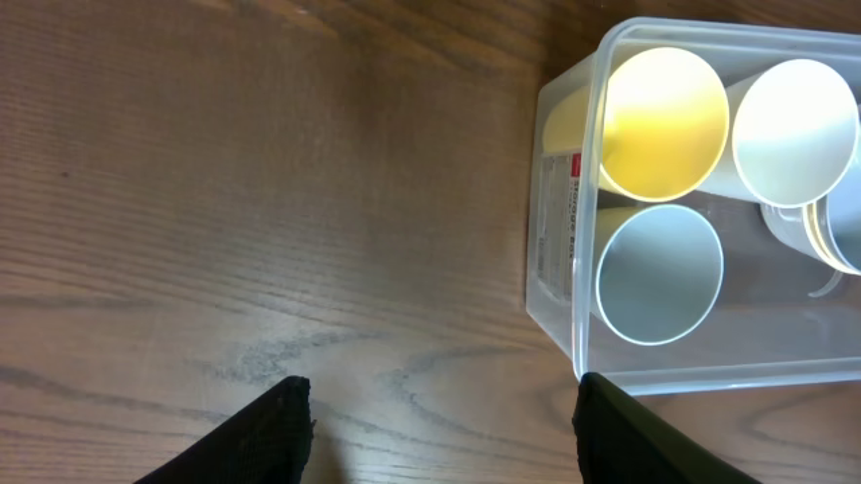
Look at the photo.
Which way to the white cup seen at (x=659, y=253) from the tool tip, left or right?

Right.

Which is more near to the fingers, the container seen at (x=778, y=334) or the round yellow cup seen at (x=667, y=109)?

Looks like the round yellow cup.

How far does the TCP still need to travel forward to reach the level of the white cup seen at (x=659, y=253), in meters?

0.170 m or so.

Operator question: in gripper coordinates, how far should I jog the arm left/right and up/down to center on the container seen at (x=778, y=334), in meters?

It's 0.290 m right and 0.157 m down in the gripper's frame.

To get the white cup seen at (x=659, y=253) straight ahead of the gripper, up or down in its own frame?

For pointing at the white cup seen at (x=659, y=253), the required vertical shift in gripper coordinates is down.

